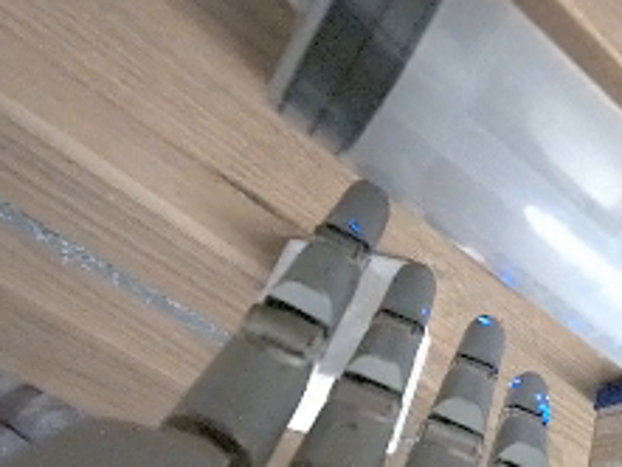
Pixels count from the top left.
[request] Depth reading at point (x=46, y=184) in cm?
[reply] 30.4 centimetres
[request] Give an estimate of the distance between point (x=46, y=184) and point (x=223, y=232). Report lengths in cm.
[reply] 7.9 centimetres
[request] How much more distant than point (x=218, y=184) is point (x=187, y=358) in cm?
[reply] 13.8 centimetres
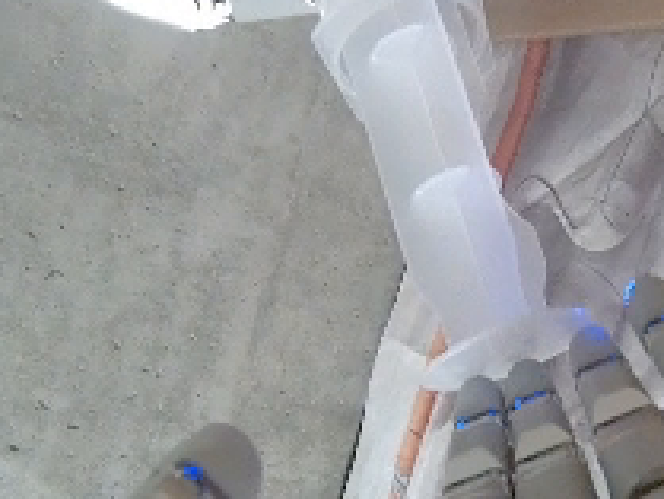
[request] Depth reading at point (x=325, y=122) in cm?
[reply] 96.1 centimetres
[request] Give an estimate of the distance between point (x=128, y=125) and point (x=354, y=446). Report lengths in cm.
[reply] 47.3 centimetres
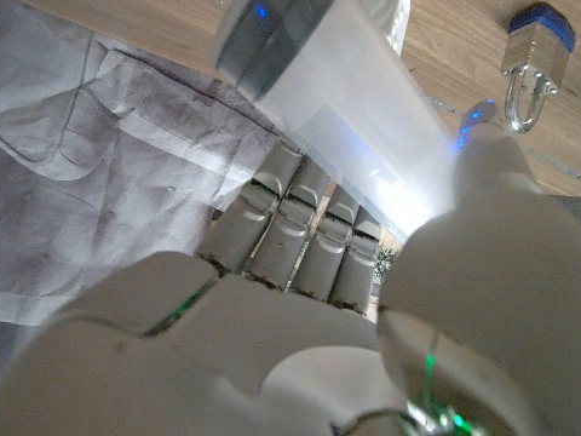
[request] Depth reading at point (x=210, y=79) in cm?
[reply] 52.5 centimetres
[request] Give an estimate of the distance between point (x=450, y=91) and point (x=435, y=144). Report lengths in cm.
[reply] 29.7 centimetres
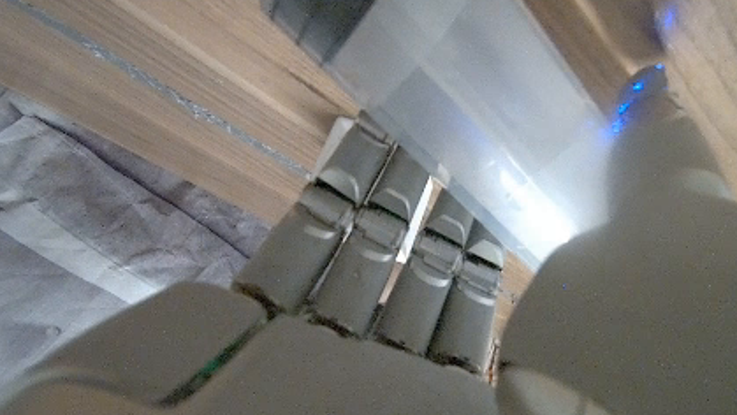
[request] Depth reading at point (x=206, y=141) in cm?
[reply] 36.9 centimetres
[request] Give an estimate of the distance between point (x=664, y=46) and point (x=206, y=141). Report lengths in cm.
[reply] 34.2 centimetres
